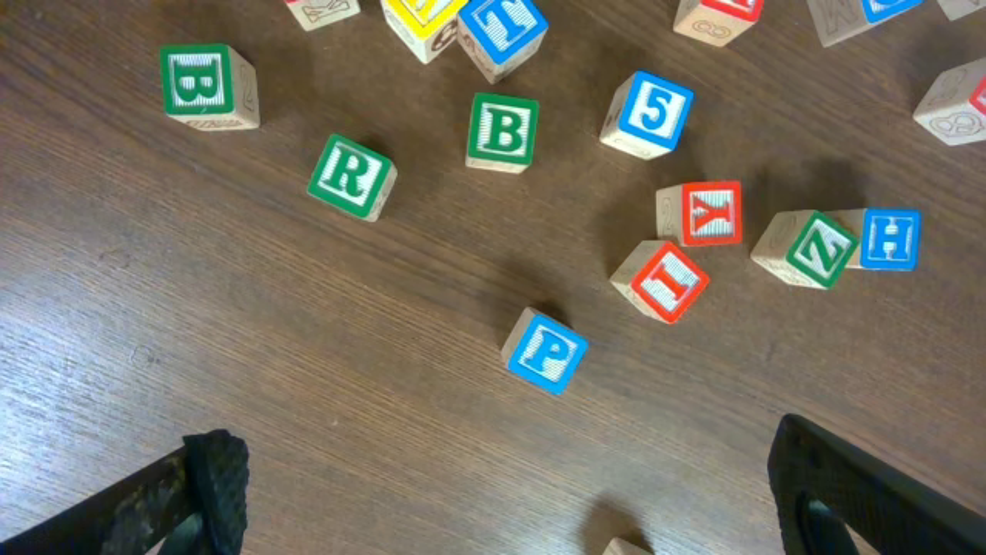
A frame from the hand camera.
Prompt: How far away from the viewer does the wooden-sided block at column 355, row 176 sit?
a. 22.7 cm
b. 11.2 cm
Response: a

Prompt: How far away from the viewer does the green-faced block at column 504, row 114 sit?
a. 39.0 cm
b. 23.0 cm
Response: b

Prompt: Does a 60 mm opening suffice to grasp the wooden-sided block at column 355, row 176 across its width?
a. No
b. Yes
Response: b

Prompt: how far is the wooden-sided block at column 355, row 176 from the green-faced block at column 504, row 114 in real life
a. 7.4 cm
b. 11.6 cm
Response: a

